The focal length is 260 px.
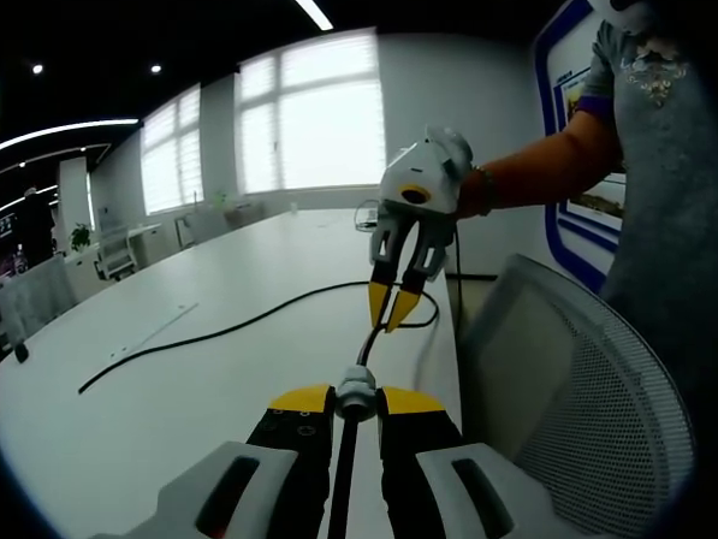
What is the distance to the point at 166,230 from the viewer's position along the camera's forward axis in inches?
113.67

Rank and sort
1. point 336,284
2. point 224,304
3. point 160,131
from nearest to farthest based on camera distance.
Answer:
point 224,304 → point 336,284 → point 160,131

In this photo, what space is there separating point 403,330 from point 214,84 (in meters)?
4.03

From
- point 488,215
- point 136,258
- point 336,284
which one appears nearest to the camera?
point 336,284

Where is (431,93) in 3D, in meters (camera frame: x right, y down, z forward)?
(0.707, -1.711, 1.971)

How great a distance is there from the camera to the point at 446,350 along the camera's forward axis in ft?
1.21

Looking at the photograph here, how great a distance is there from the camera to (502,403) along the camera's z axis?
0.24 m

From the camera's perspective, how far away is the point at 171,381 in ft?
0.95

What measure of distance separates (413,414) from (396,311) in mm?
170

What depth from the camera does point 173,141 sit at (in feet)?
9.81

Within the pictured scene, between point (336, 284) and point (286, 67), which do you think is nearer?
point (336, 284)

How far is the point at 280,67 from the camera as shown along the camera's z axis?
2.26m

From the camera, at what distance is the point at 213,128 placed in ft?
8.91

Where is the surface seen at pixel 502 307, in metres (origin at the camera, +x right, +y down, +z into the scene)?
(0.202, 0.053, 0.316)

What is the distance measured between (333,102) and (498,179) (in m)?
2.65

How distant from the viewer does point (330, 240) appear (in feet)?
3.55

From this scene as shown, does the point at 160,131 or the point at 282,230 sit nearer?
the point at 282,230

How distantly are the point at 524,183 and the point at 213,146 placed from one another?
372.8 cm

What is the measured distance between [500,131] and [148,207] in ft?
18.73

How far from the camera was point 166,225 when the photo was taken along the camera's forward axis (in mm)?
2883

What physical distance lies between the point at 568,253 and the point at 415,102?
6.365 ft

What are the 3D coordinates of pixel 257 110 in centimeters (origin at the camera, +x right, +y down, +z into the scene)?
(-123.7, -198.2, 252.6)

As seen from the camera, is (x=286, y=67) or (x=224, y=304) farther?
(x=286, y=67)
